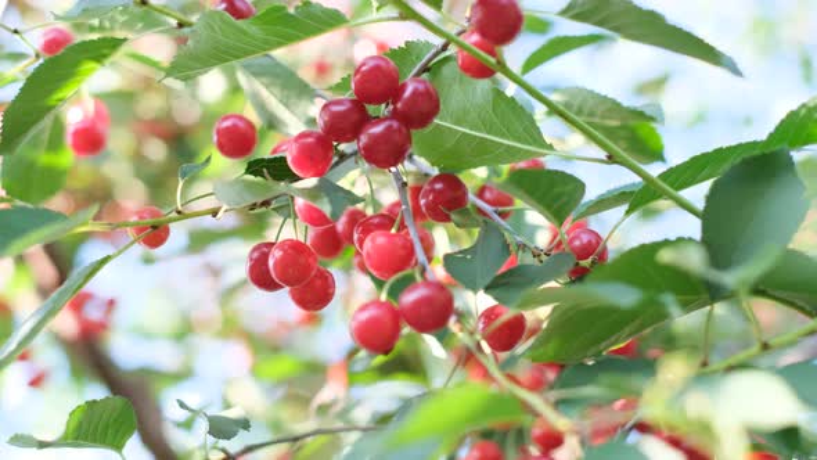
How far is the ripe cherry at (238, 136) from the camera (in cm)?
78.9
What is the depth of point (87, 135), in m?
0.973
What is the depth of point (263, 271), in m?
0.680
